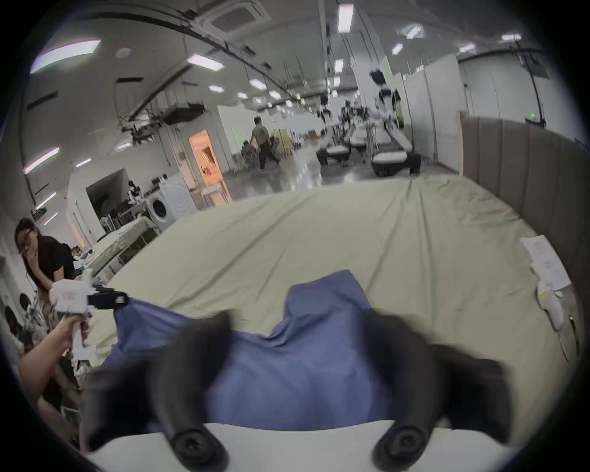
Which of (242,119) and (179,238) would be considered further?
(242,119)

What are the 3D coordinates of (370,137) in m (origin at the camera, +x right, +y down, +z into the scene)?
(1.804, -2.357, 3.499)

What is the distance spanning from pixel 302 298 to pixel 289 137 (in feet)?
26.80

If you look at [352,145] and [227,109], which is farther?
[227,109]

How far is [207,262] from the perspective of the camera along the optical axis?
527 millimetres

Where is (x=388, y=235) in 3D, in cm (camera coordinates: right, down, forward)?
(24.9, -0.3, 42.4)

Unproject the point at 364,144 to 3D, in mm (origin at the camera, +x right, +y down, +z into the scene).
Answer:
(1929, -2535, 4169)

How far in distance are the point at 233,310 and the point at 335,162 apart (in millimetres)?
3785

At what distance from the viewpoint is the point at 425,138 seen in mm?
2416

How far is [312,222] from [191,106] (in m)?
7.88

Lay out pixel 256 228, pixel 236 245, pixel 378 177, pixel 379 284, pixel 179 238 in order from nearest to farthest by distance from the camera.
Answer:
pixel 379 284 → pixel 236 245 → pixel 256 228 → pixel 179 238 → pixel 378 177

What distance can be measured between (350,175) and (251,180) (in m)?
2.93

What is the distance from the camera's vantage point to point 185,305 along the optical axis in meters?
0.37

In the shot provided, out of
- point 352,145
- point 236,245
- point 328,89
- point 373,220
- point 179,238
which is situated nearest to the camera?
point 373,220

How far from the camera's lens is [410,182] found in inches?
27.97

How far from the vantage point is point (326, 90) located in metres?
6.03

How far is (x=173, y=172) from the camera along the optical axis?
6.52m

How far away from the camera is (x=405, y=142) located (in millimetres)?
1856

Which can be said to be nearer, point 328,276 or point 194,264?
point 328,276

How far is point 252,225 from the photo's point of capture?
68.5cm

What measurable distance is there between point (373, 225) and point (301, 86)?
28.724 feet

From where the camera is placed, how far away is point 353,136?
4.51 metres

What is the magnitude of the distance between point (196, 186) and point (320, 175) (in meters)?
6.69
